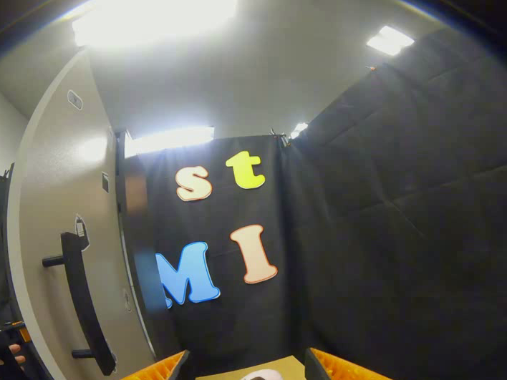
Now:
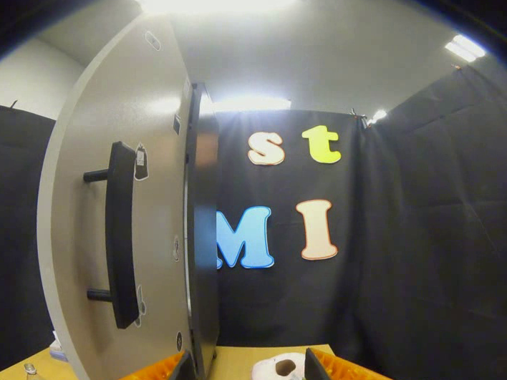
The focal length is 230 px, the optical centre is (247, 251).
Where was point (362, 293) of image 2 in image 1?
[311, 303]
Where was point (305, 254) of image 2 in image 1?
[247, 279]
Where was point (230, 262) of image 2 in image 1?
[180, 300]
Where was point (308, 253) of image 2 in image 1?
[250, 278]
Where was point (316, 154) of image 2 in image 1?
[242, 181]
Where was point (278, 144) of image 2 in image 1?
[204, 177]
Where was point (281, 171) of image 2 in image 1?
[211, 203]
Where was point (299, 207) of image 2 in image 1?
[233, 235]
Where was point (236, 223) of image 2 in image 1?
[177, 262]
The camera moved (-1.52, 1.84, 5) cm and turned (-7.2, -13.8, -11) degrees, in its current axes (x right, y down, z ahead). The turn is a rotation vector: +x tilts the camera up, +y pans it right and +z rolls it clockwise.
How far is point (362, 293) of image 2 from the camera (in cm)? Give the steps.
Match in image 1: (311, 303)
Lens distortion: too large to triangulate
Depth by eye ≈ 91.6 cm
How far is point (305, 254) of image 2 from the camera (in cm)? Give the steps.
Match in image 1: (247, 279)
Lens distortion: small
With the camera's turn undone = (247, 279) rotated by (7.2, 13.8, 11) degrees = (300, 255)
Disparity in x = 300 - 305 = -5 px, too small to triangulate
Depth by eye ≈ 98.7 cm
